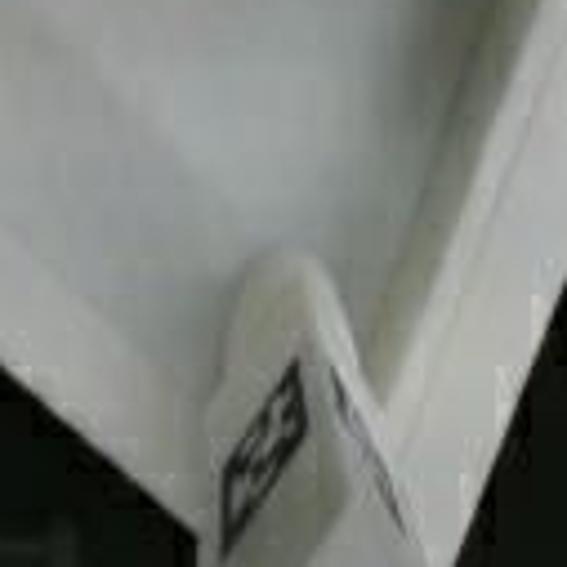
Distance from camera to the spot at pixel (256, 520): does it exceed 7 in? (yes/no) No
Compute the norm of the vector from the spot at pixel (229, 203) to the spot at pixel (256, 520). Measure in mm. 73 mm
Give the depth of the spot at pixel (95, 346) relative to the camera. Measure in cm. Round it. 19 cm
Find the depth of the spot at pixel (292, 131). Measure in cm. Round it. 18 cm
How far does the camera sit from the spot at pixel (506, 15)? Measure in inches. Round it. 7 in
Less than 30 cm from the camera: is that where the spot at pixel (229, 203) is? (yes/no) Yes
